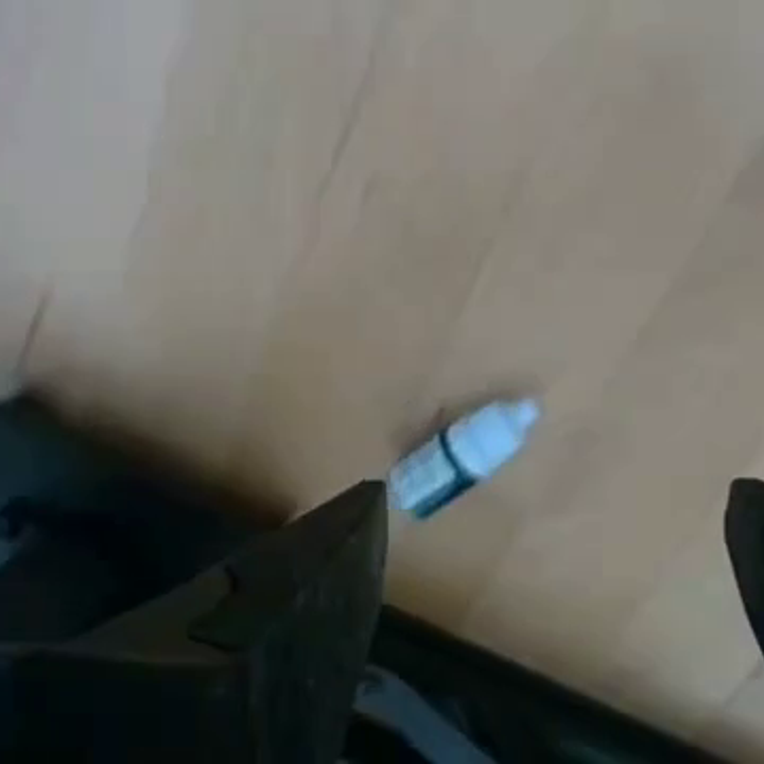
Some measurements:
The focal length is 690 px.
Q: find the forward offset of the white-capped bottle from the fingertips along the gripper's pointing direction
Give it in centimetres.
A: 7.3
